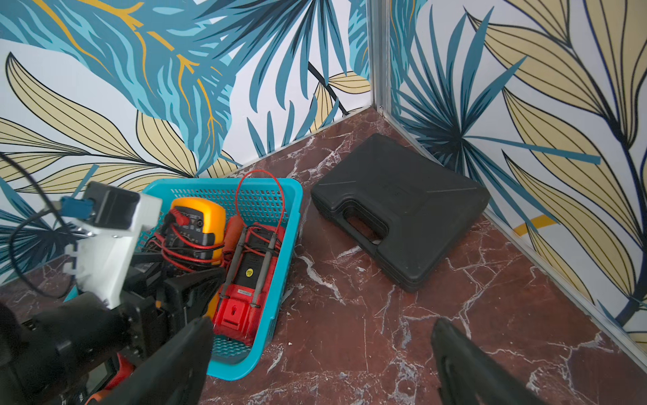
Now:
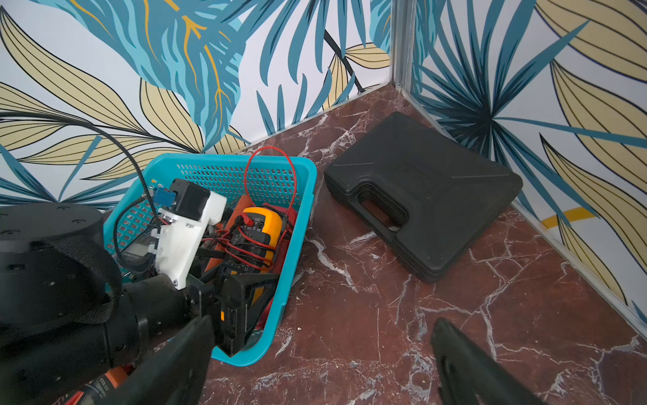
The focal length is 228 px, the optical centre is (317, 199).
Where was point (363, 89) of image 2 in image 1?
[347, 112]
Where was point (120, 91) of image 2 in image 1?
[117, 122]
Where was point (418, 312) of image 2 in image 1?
[402, 321]
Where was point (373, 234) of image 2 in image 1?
[358, 248]
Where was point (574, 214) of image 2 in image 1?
[539, 222]
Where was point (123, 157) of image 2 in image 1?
[119, 183]
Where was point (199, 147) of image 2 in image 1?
[193, 171]
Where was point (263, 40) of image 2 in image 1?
[252, 73]
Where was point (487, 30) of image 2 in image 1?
[449, 61]
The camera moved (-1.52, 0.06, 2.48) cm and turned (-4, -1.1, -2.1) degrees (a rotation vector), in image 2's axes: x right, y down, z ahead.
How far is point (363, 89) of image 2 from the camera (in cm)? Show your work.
In image 1: (347, 112)
Lens distortion: small, but non-square pixels can throw off triangulation
Estimated depth ≈ 60.8 cm
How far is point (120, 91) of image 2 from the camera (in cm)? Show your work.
In image 1: (117, 122)
Lens distortion: small, but non-square pixels can throw off triangulation
Estimated depth ≈ 43.7 cm
